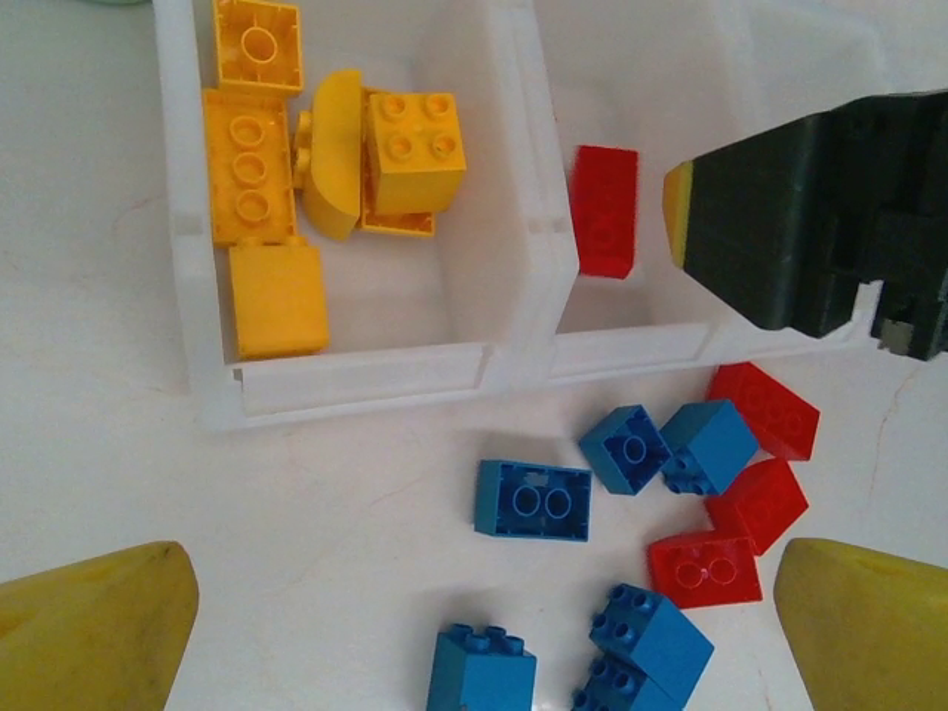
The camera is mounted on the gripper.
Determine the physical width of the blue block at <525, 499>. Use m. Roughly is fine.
0.03 m
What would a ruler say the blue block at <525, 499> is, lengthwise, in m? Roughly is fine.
0.05 m, roughly.
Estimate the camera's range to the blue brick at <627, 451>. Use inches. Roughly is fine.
It's roughly 11 in from the lens.
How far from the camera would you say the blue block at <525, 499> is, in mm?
Its depth is about 257 mm.
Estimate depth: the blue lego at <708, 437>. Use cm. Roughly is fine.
Depth: 29 cm.
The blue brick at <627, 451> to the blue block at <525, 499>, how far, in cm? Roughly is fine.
Best guess: 6 cm.
